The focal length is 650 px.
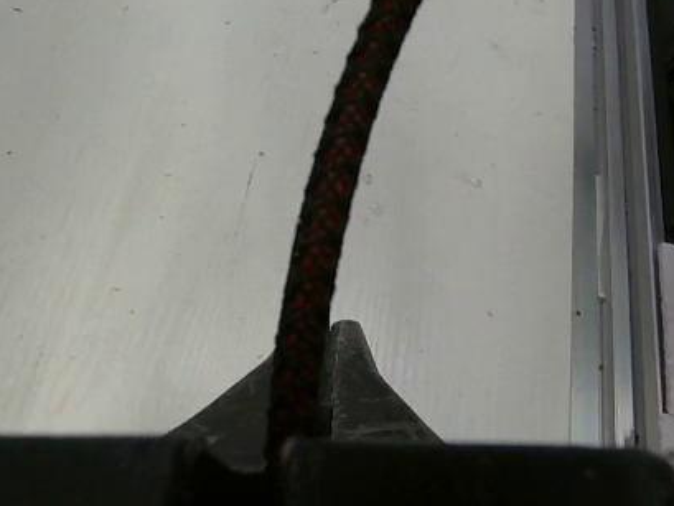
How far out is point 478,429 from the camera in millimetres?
256

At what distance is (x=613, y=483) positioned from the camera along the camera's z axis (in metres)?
0.032

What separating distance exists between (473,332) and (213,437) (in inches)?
8.21

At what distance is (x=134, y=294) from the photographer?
24.3cm

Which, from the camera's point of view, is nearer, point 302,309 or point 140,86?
point 302,309

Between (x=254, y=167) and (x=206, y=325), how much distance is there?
0.074m

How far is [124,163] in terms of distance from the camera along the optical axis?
10.39 inches

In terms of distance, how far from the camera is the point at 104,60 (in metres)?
0.282

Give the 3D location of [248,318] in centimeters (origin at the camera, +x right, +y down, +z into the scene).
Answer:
(-3.4, 2.5, 25.0)

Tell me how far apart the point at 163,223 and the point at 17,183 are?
0.056 meters

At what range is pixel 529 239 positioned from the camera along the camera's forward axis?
0.304 m

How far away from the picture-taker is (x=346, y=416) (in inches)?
3.39

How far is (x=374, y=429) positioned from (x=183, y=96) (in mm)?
233

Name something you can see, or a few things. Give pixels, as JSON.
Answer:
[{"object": "cable", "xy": [335, 175]}]

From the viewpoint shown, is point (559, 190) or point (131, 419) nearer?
point (131, 419)

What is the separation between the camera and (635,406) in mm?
282

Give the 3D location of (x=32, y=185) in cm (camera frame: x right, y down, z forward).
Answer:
(-11.7, -2.6, 25.0)

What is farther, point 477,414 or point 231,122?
point 231,122
